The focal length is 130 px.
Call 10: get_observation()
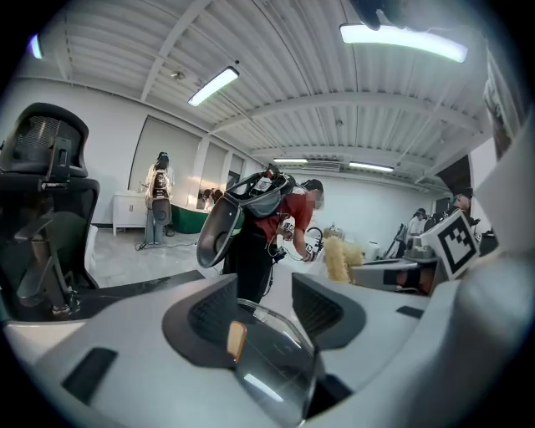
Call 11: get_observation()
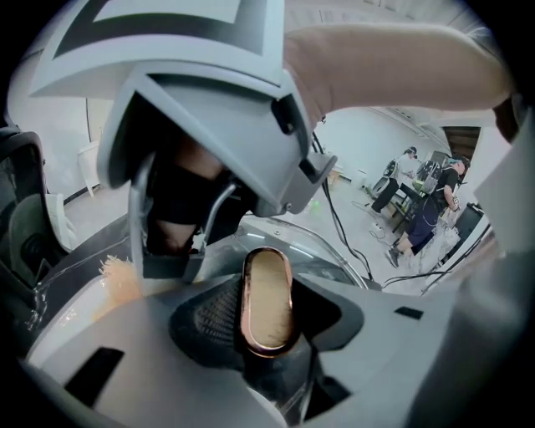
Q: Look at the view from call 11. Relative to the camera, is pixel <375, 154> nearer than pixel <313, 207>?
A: no
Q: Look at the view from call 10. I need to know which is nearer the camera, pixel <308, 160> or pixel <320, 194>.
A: pixel <320, 194>
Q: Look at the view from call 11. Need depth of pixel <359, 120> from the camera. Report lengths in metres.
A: 2.71 m
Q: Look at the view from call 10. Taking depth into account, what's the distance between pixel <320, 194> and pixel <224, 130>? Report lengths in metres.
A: 3.47 m
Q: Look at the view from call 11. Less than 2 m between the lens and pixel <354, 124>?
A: no
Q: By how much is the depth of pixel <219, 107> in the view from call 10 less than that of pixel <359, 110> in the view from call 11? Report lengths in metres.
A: 0.46 m
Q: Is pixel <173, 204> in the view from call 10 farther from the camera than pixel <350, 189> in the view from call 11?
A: no
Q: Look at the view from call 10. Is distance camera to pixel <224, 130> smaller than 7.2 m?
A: yes
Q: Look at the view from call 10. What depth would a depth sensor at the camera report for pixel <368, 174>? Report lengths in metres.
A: 3.29 m
